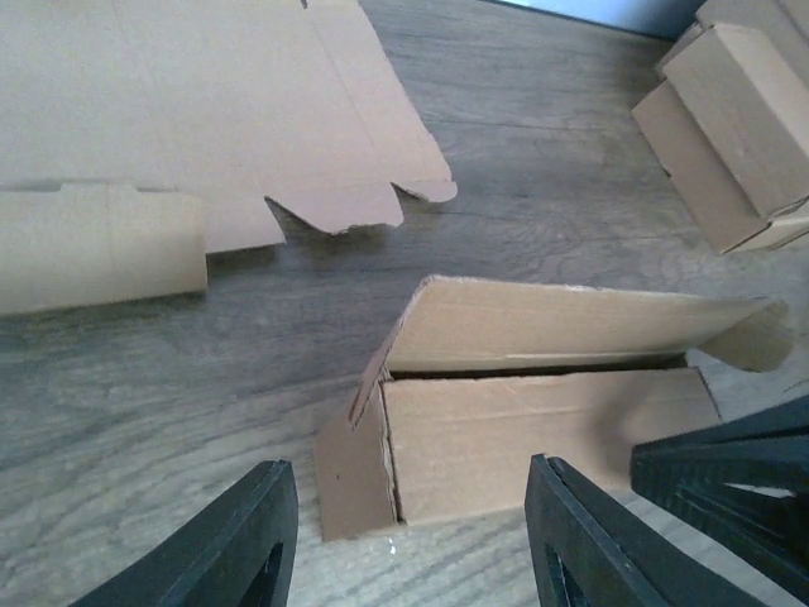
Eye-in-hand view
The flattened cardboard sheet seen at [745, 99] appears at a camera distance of 0.435 metres.
